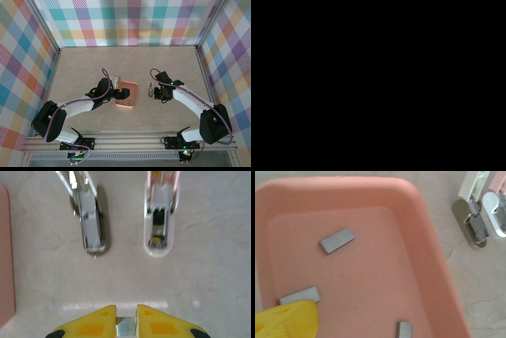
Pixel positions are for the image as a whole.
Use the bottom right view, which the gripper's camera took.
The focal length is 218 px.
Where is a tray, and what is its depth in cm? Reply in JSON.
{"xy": [430, 261], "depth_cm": 19.5}
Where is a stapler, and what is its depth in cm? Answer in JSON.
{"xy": [490, 200], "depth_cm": 30.1}
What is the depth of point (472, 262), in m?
0.26
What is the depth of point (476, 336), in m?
0.23
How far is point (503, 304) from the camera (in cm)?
26.3
